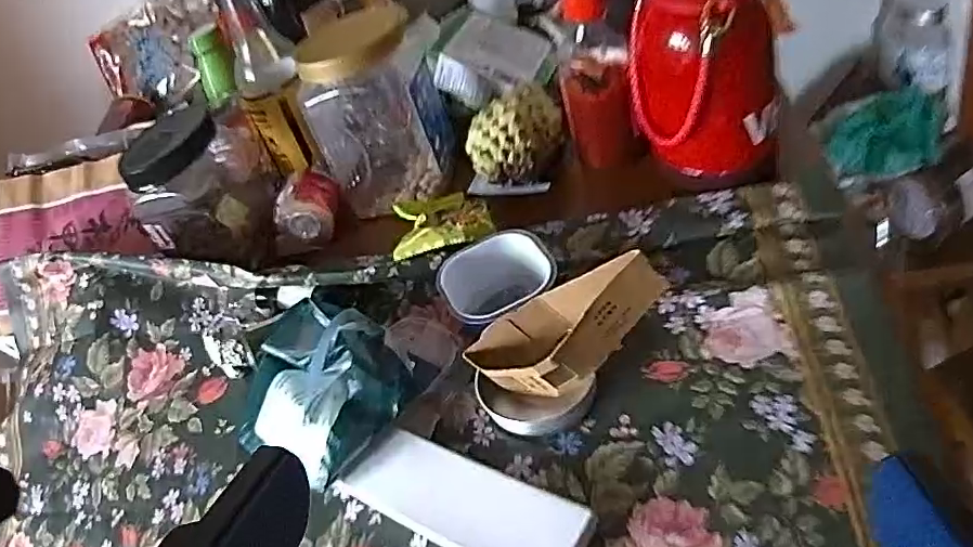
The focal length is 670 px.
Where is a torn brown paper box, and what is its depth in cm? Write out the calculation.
Location: (563, 333)
Opposite edges: (491, 380), (658, 275)
Size in the image = √((658 - 491)² + (380 - 275)²) = 197 px
Actual size ≈ 11.7 cm
Distance = focal length × actual size / size in the image = 670 × 11.7 / 197 = 39.8 cm
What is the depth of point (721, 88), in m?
0.451
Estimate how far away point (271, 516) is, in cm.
9.1
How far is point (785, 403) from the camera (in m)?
0.360
